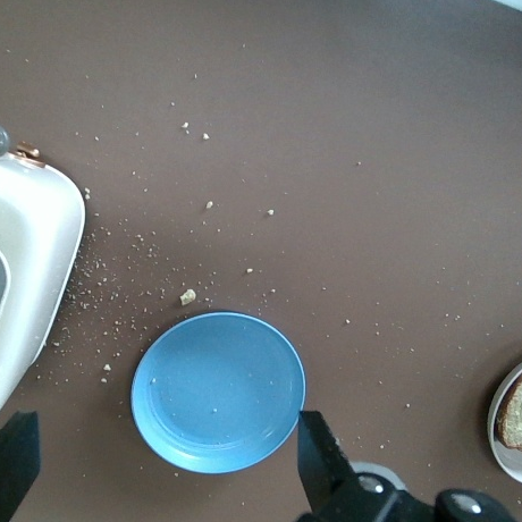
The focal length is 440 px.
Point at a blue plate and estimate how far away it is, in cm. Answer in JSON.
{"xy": [218, 394], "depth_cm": 51.2}
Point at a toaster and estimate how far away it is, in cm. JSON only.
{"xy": [1, 216], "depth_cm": 29.7}
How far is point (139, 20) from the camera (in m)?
0.432
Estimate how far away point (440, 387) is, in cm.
54.8
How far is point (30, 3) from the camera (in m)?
0.419
